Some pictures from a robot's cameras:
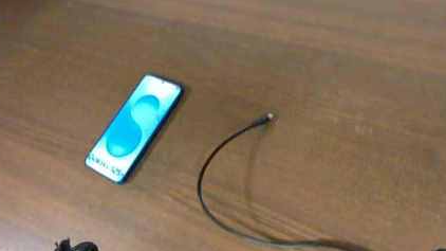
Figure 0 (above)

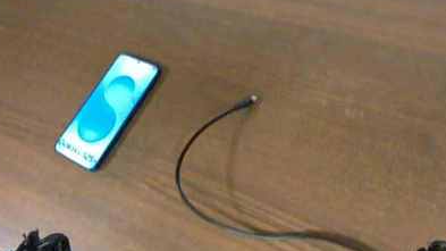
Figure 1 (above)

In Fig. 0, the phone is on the left.
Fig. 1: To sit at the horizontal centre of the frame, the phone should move right.
